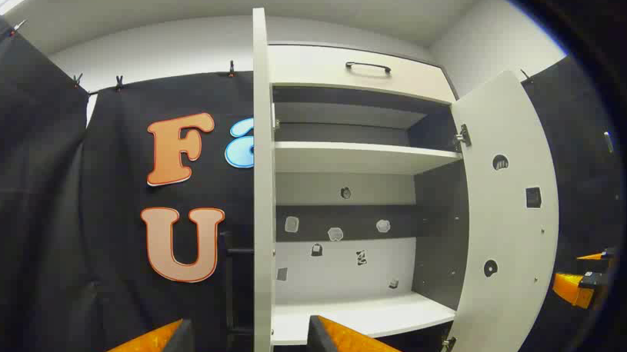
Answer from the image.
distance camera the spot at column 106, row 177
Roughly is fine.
65 cm

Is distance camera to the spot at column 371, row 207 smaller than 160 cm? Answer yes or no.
yes

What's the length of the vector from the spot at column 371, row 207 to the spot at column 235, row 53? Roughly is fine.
101 cm

